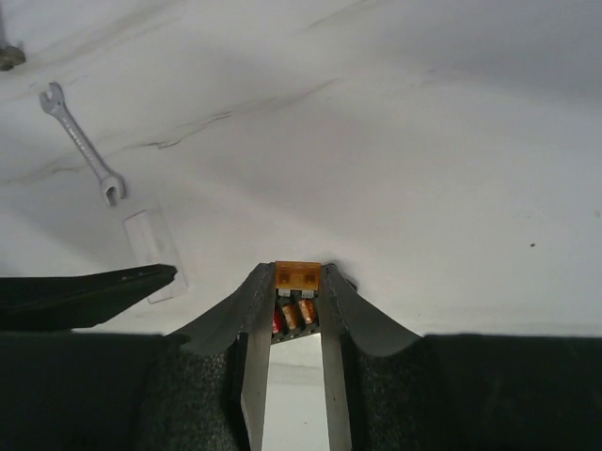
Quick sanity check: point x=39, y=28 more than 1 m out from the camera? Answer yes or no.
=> No
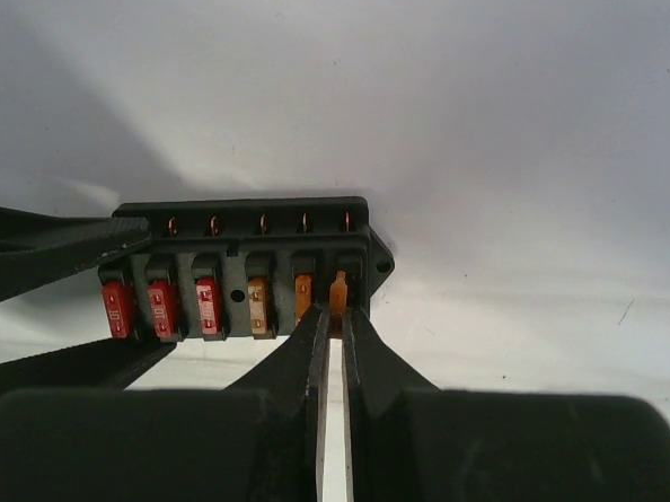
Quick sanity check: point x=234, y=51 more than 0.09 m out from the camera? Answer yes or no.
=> Yes
